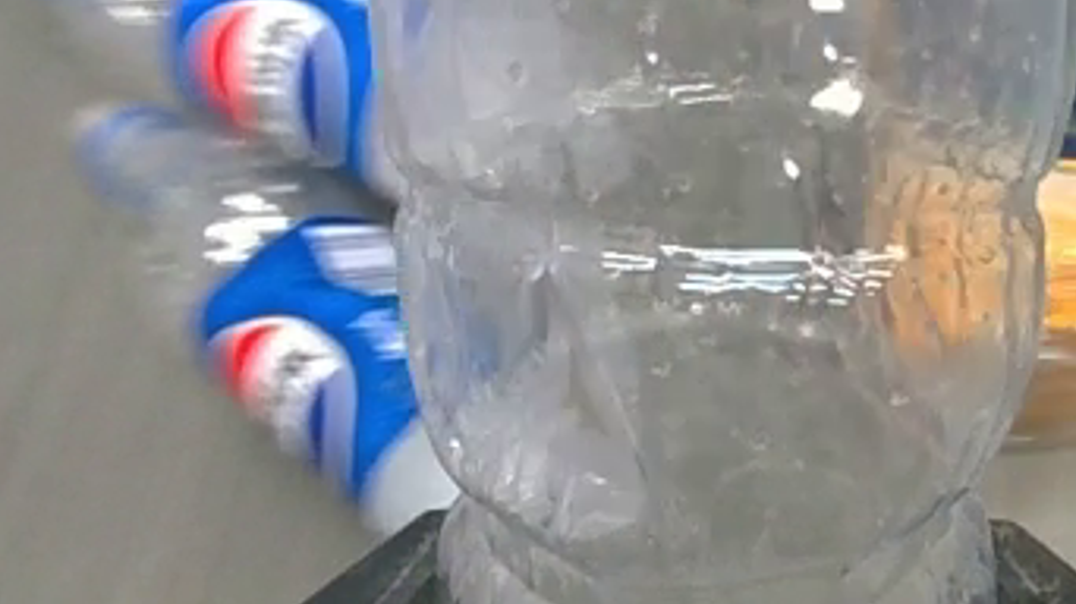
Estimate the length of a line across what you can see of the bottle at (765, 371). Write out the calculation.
Real size ≈ 5.2 cm
Edges: (413, 371), (1027, 371)
Size in the image = 1027 − 413 = 614 px
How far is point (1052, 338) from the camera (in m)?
0.306
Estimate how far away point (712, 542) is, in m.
0.109
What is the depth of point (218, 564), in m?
0.383
